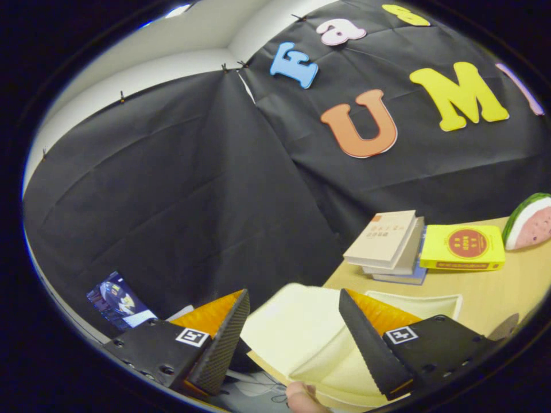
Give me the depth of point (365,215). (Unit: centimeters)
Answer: I'd estimate 88.9cm.
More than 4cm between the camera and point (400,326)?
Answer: Yep.
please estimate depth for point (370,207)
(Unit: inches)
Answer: It's 32.3in away.
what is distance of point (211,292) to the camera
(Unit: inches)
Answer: The depth is 29.7in.
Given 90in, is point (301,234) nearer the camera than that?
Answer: Yep.
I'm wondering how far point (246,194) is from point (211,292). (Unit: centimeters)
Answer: Around 57.6cm.
